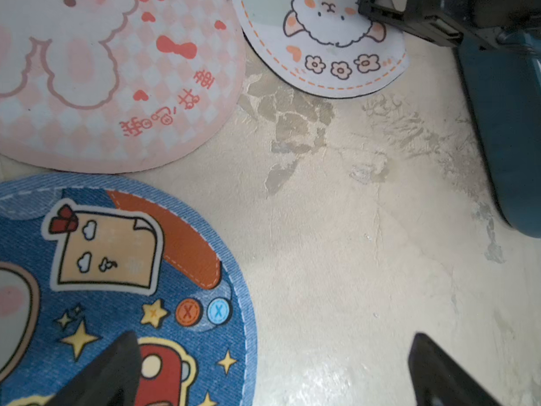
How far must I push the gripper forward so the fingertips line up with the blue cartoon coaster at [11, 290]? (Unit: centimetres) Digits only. 3.3
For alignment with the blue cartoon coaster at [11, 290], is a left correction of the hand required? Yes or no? yes
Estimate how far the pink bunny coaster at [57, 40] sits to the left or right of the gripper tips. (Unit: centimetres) left: 12.1
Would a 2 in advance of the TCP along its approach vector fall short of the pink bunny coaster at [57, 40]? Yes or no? yes
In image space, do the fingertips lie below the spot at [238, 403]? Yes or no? no
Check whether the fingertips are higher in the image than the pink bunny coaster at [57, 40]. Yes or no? no
